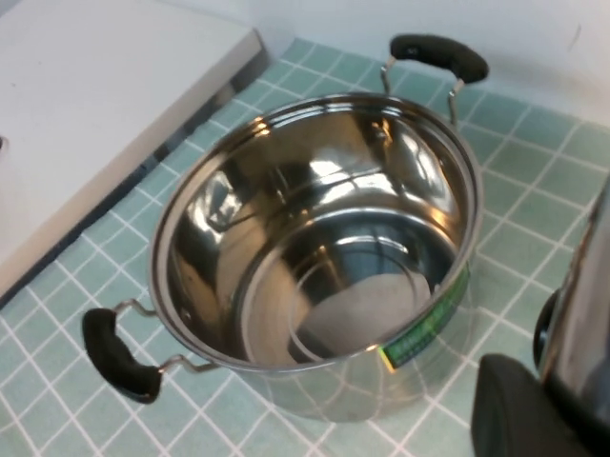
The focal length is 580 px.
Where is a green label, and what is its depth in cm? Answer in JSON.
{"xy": [396, 352], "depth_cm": 33.7}
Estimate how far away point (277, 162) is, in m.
0.487
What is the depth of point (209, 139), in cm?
64.4
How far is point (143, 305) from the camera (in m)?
0.538
